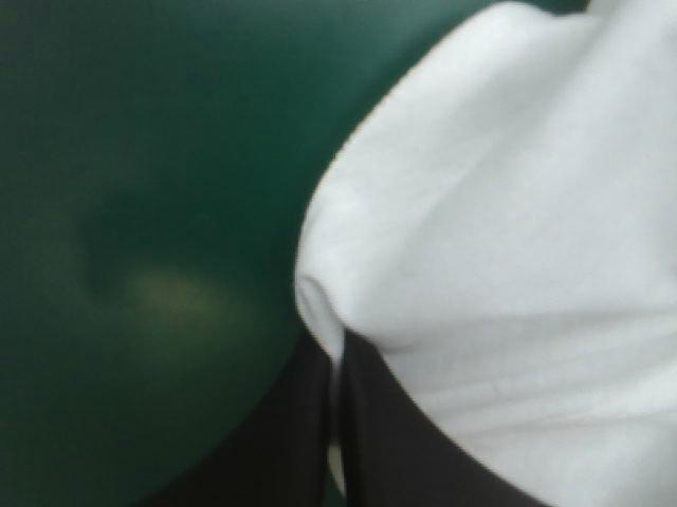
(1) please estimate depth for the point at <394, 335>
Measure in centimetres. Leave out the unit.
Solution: 11.5
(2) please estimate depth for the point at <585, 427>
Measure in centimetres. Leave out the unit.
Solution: 12.7
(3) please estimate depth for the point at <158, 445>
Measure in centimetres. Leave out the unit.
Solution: 12.3
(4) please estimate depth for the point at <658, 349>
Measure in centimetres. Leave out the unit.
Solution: 12.1
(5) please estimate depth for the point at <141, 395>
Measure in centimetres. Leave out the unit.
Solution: 11.8
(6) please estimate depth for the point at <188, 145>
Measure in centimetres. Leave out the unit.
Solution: 9.9
